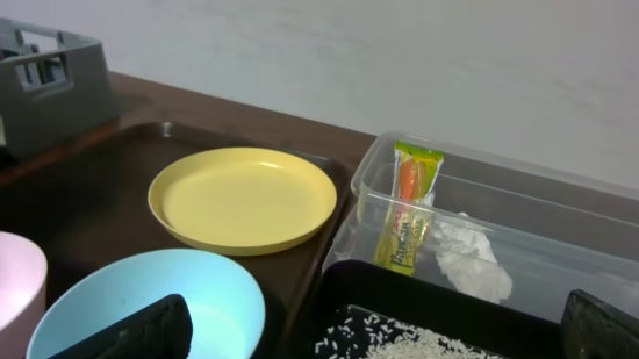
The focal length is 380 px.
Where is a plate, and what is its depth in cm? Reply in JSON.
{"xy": [242, 199], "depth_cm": 40.5}
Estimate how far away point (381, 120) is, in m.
0.603
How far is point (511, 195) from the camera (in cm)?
40.3
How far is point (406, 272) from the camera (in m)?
0.327
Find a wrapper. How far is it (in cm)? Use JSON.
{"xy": [408, 208], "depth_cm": 30.7}
